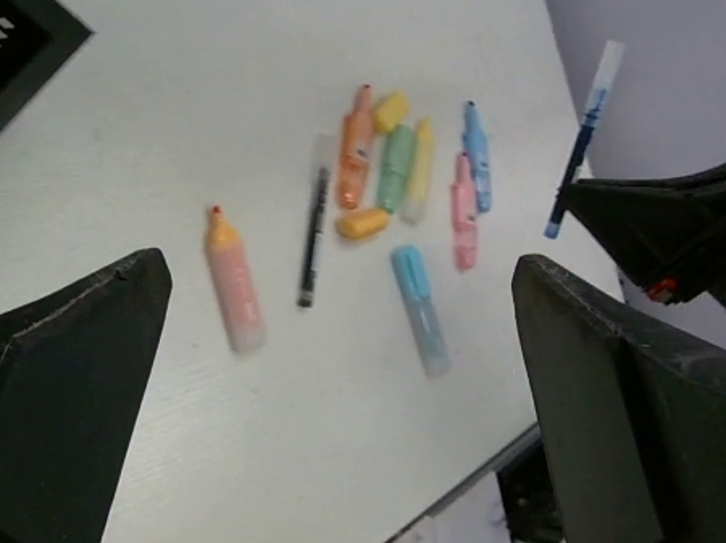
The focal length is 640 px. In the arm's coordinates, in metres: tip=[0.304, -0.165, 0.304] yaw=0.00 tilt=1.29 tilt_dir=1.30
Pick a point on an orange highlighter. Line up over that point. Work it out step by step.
Orange highlighter: pixel (357, 144)
Where the gripper would land: (9, 333)
Gap right in the picture ≈ 0.236 m
Gap up in the picture ≈ 0.170 m
Picture right, in the arm's axes = (cos(yaw), sin(yaw)) = (cos(0.00), sin(0.00)) = (1.000, 0.000)
Picture up, in the arm's axes = (-sin(yaw), cos(yaw)) = (0.000, 1.000)
Move = gap right · picture right + gap up · picture up = 0.236 · (1.000, 0.000) + 0.170 · (0.000, 1.000) = (0.236, 0.170) m
New position = tip + move = (0.304, -0.165) + (0.236, 0.170) = (0.540, 0.005) m
Length of the move = √(0.236² + 0.170²) = 0.291 m
Lined up before the move (within 0.02 m)? 0.291 ≥ 0.02, so no
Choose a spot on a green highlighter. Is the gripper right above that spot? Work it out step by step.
Green highlighter: pixel (399, 152)
Where the gripper would land: (9, 333)
Gap right in the picture ≈ 0.287 m
Gap up in the picture ≈ 0.176 m
Picture right, in the arm's axes = (cos(yaw), sin(yaw)) = (cos(0.00), sin(0.00)) = (1.000, 0.000)
Picture up, in the arm's axes = (-sin(yaw), cos(yaw)) = (0.000, 1.000)
Move = gap right · picture right + gap up · picture up = 0.287 · (1.000, 0.000) + 0.176 · (0.000, 1.000) = (0.287, 0.176) m
New position = tip + move = (0.304, -0.165) + (0.287, 0.176) = (0.591, 0.011) m
Length of the move = √(0.287² + 0.176²) = 0.337 m
Lined up (within 0.02 m)? 0.337 ≥ 0.02, so no
